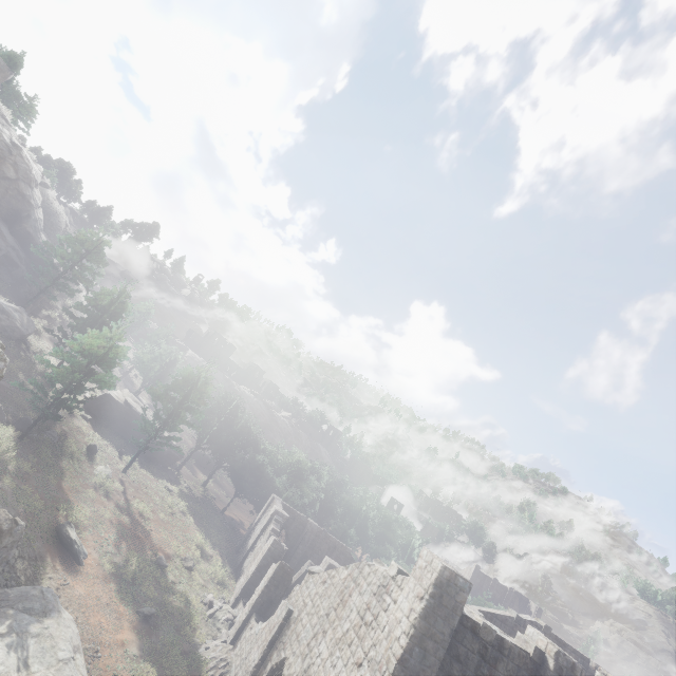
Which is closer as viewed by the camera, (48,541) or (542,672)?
(542,672)

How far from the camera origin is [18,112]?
61.9 metres

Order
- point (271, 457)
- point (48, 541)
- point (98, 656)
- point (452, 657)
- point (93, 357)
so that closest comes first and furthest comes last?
1. point (452, 657)
2. point (98, 656)
3. point (48, 541)
4. point (93, 357)
5. point (271, 457)

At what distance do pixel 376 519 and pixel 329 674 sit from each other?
2034 inches

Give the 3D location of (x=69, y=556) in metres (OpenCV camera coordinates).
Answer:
(-14.43, 11.71, 18.14)

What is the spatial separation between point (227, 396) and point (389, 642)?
40.0m

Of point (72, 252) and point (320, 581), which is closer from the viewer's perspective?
point (320, 581)

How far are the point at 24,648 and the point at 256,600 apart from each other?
13865 millimetres

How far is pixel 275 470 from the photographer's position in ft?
159

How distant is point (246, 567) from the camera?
29.7 m

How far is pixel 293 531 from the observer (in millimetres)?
37219

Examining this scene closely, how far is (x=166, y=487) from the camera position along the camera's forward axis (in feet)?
115

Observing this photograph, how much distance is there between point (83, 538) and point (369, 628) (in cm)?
1785

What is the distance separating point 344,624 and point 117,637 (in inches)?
469

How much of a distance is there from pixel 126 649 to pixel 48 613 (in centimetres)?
575

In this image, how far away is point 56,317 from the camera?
4253 cm

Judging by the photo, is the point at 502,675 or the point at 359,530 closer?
the point at 502,675

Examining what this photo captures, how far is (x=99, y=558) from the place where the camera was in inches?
778

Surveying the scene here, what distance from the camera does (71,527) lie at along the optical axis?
18.8 m

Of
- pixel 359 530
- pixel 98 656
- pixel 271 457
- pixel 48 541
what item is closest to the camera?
pixel 98 656

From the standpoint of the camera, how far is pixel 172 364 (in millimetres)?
52469

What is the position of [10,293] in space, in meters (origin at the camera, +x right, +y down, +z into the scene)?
(-36.69, -5.02, 37.81)

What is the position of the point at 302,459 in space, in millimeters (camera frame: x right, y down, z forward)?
(-5169, 17821, 49375)
